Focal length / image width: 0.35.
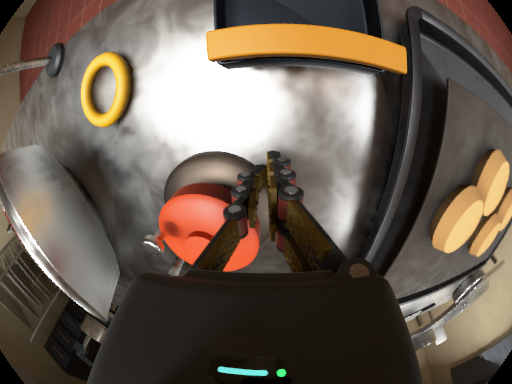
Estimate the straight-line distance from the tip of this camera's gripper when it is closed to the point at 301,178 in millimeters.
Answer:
54

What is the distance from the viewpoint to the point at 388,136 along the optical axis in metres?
0.162

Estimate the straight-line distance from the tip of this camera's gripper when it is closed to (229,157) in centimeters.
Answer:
4.4

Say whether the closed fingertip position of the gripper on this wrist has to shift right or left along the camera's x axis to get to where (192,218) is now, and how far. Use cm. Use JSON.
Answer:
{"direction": "left", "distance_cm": 6.6}

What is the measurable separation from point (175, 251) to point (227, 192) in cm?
9.9

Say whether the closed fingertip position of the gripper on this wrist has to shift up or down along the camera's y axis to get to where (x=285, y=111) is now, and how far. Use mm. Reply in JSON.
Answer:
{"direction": "up", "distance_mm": 67}

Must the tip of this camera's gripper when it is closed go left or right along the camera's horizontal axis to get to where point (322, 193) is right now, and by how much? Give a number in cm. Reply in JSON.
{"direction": "right", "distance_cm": 7.1}

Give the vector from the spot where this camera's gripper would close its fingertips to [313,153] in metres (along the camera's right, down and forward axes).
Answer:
(0.053, -0.029, 0.015)

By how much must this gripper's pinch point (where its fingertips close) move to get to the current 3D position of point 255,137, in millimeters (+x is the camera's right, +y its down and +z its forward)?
(-8, -44, 13)

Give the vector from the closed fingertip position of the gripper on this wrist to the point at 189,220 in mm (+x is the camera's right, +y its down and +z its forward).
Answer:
(-70, 39, -9)

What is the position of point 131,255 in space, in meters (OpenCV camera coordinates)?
(-0.280, 0.143, 0.323)

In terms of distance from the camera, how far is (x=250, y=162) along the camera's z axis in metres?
0.194

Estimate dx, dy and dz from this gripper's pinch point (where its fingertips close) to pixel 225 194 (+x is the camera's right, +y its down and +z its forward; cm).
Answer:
(-3.5, 1.4, -0.8)

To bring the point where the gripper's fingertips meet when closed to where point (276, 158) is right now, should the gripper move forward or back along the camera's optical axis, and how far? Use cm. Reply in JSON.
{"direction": "back", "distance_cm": 1.9}

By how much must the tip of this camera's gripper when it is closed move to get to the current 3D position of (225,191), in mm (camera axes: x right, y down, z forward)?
(-36, 12, -4)

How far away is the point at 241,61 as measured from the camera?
12.0cm

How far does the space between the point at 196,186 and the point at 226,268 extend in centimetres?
9.9

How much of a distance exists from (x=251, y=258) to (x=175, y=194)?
0.331ft

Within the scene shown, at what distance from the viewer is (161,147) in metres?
0.194

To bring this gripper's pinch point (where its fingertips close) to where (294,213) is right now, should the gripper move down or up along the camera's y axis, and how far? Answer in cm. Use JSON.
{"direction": "down", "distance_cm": 2.2}
